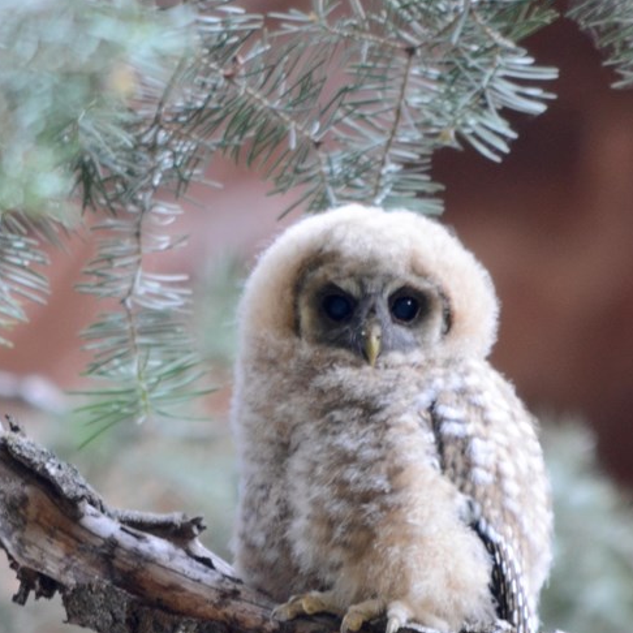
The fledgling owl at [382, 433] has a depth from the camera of 38.2 in.
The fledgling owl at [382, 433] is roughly 6.6 in across.
